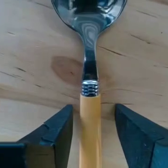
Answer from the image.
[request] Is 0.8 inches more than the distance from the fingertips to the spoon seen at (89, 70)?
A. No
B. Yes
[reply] A
